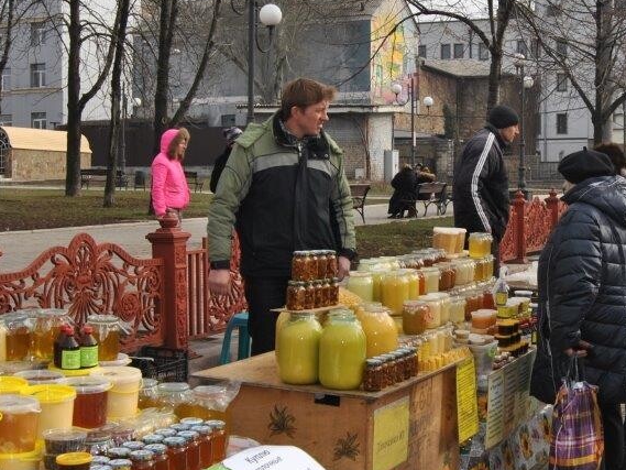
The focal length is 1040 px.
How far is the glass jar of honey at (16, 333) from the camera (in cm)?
401.6
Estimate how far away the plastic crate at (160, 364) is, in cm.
636.3
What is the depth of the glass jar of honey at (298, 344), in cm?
434.8
